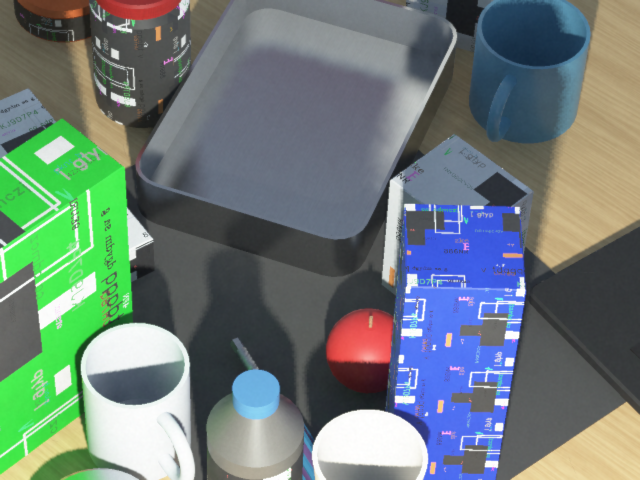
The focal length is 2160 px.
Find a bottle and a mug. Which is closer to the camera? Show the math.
Bottle: pixel (255, 432), depth ~ 137.4 cm
Mug: pixel (524, 89), depth ~ 166.5 cm
Depths: 137.4 < 166.5
Closer: bottle
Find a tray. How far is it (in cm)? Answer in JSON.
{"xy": [297, 128], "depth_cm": 170.6}
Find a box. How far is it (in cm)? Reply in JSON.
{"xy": [457, 332], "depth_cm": 135.1}
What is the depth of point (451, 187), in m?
1.516
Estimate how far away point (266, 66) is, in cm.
175.1
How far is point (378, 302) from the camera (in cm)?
159.6
